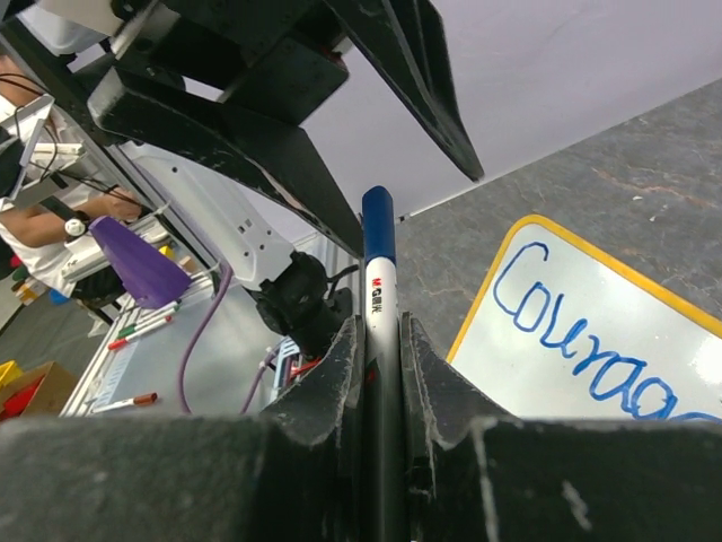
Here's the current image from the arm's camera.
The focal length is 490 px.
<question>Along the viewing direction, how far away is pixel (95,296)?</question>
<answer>163.2 centimeters</answer>
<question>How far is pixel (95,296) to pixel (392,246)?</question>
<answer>170.5 centimeters</answer>
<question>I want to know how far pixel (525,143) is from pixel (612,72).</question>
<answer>16.6 centimeters</answer>
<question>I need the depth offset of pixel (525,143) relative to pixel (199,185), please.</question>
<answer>32.4 centimeters</answer>
